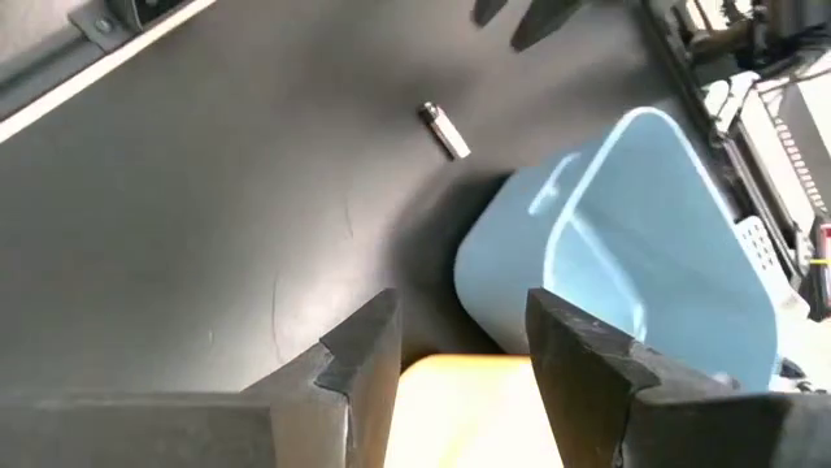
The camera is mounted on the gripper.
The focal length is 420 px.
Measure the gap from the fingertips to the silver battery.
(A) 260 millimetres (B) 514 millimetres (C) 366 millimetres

A

